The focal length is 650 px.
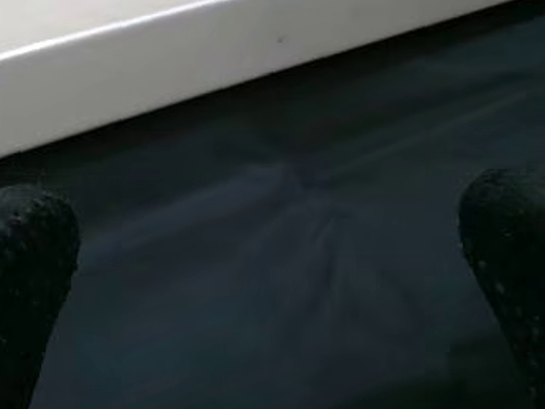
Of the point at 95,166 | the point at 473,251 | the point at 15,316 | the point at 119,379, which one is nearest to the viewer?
the point at 15,316

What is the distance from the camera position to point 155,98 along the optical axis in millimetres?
214

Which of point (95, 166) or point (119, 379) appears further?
point (95, 166)

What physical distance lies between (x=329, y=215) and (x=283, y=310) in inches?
1.45

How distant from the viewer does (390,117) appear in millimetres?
228

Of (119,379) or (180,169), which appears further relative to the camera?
(180,169)

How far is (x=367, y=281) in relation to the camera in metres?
0.178

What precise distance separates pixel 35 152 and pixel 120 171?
3.0cm

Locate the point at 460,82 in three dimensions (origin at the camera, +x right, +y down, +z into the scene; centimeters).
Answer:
(7.0, -4.6, 24.5)

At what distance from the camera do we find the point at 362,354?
0.534 feet

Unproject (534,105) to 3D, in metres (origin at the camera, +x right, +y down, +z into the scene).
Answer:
(0.094, -0.036, 0.237)

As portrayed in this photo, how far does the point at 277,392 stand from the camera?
15.5 centimetres

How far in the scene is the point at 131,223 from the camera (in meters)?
0.188

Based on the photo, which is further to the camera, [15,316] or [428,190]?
[428,190]

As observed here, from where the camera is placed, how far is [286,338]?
0.541ft

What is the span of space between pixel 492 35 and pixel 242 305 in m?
0.170

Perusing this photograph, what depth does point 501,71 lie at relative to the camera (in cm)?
25.1

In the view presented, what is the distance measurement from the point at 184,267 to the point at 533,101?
14.3 centimetres

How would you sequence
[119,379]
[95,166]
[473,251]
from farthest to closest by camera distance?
[95,166] → [119,379] → [473,251]

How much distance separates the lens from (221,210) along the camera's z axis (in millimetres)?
194

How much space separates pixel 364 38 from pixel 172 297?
0.432 ft

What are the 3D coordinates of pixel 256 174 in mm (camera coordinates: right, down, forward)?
(-5, -10, 205)

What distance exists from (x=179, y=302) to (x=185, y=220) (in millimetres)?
29
